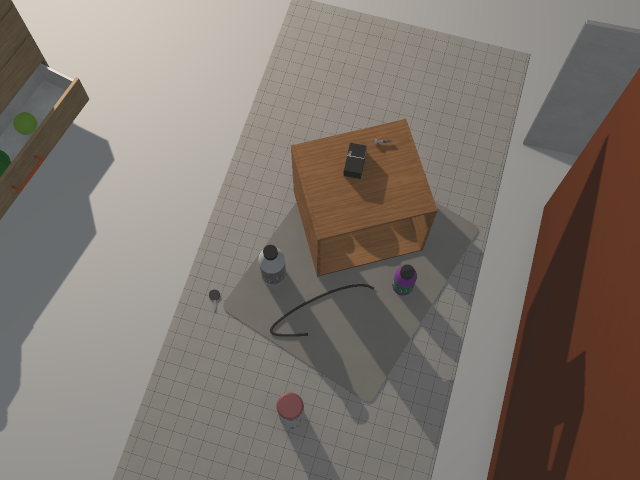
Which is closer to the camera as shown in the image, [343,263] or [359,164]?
[359,164]

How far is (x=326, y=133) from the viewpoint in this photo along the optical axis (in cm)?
189.1

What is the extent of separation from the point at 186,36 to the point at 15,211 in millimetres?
898

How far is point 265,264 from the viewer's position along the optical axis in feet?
5.388

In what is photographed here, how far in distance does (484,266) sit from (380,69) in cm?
94.9

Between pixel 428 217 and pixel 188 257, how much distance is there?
48.42 inches

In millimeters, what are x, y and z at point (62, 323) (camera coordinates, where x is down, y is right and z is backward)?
(272, -839, -2570)

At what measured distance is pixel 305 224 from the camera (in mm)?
1728

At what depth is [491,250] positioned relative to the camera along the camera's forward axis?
2666 millimetres

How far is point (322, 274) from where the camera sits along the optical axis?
175.5cm

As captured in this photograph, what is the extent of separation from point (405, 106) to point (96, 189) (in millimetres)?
1291

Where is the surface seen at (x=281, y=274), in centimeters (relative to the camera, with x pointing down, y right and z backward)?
(7.4, -8.3, -169.7)

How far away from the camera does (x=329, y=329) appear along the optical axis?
1717 millimetres

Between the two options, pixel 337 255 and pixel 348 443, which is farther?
pixel 337 255

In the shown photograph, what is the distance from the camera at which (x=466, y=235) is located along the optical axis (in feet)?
5.893

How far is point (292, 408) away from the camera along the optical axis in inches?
60.11

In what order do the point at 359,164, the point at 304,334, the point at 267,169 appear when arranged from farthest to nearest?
1. the point at 267,169
2. the point at 304,334
3. the point at 359,164

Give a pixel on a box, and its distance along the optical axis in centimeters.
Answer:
[355, 160], 157.3 centimeters
